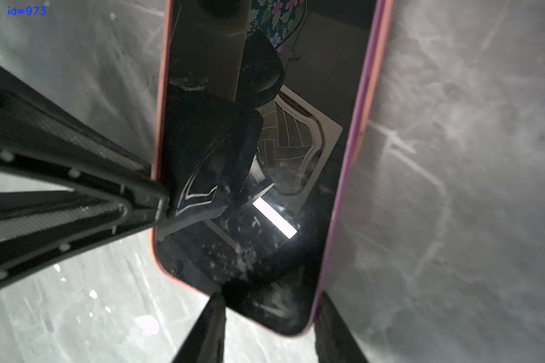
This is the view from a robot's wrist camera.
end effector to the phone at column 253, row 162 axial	0.9 inches
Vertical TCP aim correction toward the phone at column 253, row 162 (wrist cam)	Up
